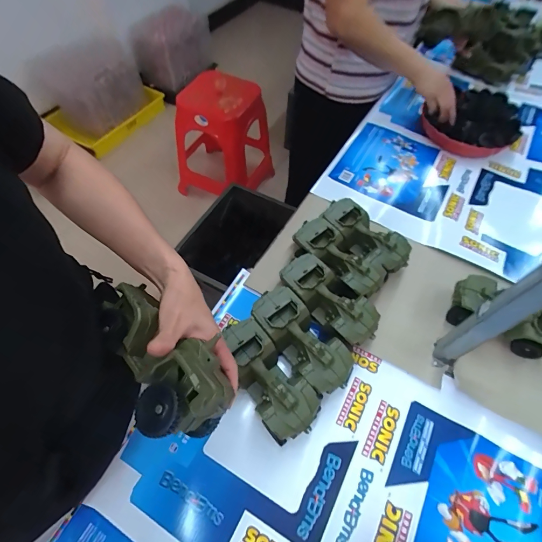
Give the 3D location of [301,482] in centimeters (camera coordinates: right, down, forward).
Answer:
(4.2, 29.5, 45.9)

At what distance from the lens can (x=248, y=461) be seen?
1.545 ft

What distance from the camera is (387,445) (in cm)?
48.6

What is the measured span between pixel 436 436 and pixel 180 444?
1.251 feet

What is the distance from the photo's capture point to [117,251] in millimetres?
388

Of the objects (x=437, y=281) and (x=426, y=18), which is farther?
(x=426, y=18)

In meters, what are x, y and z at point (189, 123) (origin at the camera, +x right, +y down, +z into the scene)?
(-0.320, -0.583, 1.297)

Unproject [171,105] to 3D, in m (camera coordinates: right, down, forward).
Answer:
(-0.561, -0.927, 1.847)

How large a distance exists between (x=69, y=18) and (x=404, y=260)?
1.79m

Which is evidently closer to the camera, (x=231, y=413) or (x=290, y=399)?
(x=290, y=399)

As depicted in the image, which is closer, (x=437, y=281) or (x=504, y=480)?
(x=504, y=480)

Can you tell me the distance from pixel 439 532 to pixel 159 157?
2.01 meters

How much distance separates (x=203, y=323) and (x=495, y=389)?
1.584 feet

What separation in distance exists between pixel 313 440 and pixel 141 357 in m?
0.29

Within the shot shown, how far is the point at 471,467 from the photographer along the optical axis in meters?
0.47

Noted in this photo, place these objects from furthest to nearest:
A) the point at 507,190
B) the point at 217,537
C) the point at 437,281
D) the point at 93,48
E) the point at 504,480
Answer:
1. the point at 93,48
2. the point at 507,190
3. the point at 437,281
4. the point at 504,480
5. the point at 217,537

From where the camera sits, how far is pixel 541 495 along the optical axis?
46.0cm

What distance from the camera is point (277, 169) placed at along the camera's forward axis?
1922mm

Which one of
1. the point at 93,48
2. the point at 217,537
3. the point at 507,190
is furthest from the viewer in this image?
the point at 93,48

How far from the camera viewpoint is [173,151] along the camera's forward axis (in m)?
1.91

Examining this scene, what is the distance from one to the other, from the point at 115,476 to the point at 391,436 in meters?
0.40

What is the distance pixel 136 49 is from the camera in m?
1.74

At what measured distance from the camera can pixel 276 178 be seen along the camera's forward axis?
1.95m
